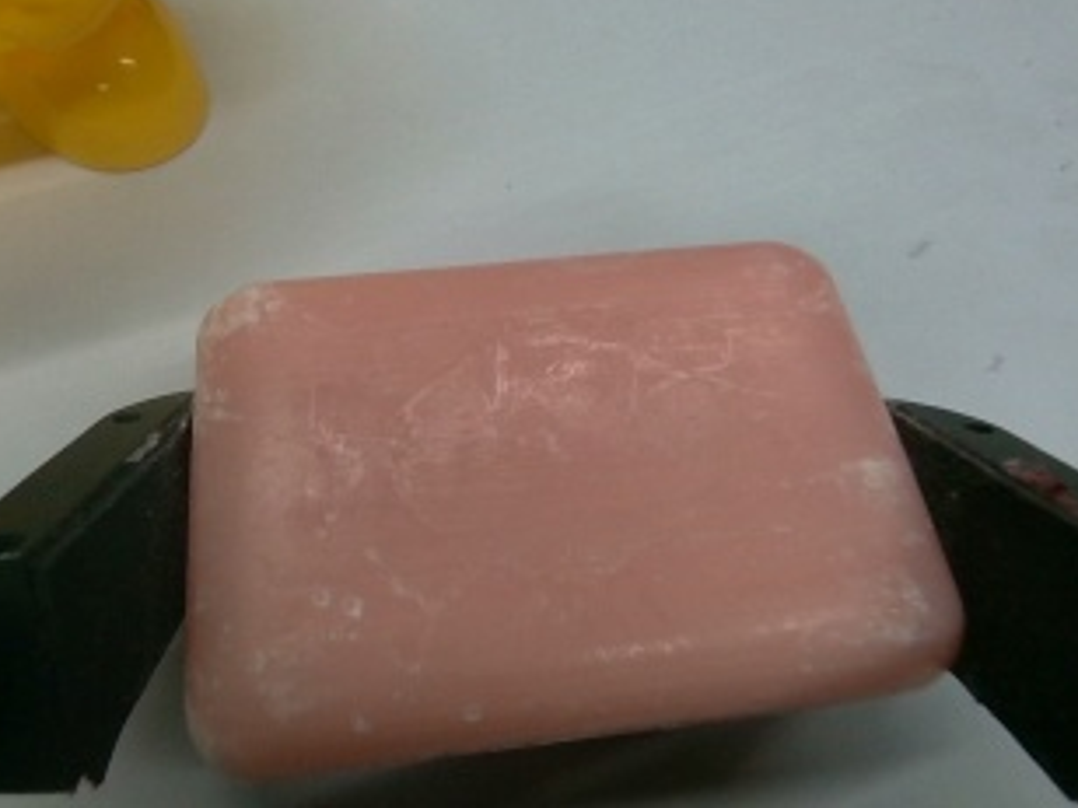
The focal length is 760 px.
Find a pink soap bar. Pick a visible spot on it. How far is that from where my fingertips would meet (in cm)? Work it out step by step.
Where the fingertips would meet: pixel (527, 439), depth ≈ 11.4 cm
Pink soap bar: pixel (561, 526), depth ≈ 7.0 cm
Forward = object depth - fingertip depth = 7.0 - 11.4 = -4.4 cm
Right of the fingertips ≈ 0.0 cm
Down from the fingertips ≈ 0.5 cm
Distance = sqrt(forward^2 + right^2 + down^2) = sqrt((-4.4)^2 + 0.0^2 + 0.5^2) = 4.4 cm
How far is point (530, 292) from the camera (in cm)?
8.1
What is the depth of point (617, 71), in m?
0.143
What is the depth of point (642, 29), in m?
0.148
